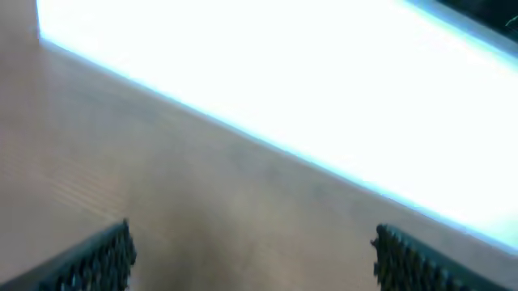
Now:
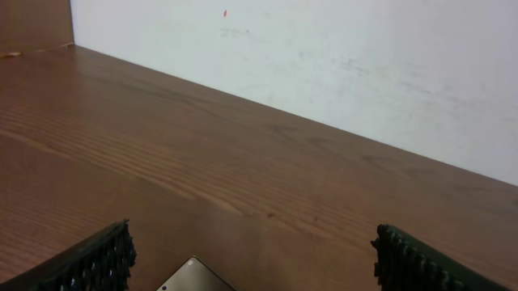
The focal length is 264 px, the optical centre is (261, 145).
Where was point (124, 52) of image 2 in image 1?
[92, 54]
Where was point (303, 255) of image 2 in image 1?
out of view
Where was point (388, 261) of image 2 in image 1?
on the gripper
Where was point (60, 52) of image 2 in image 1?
[22, 47]
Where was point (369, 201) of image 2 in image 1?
[303, 244]
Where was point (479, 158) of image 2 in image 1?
[421, 200]
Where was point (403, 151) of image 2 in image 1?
[354, 185]
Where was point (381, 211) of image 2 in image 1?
[311, 255]
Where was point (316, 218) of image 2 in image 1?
[245, 263]
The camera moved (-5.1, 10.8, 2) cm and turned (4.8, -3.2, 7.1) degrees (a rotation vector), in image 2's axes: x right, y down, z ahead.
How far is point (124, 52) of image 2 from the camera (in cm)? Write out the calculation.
Same point in image 1: (92, 54)
Lens distortion: small
Corrected for the turn = (92, 54) rotated by (-4.8, 3.2, -7.1) degrees = (107, 100)
Disparity in y = 100 - 52 = 48 px
Pixels from centre = 100 - 145 = -45 px
Depth = (focal length * move down - pixels from centre * move ahead) / disparity = (264 * 10.8 - (-45) * 2) / 48 = (2851.2 - (-90)) / 48 = 2941.2 / 48 = 61.3 cm
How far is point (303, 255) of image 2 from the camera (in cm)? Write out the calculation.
Same point in image 1: out of view, so can't triangulate
Estimated depth ~ 29.3 cm
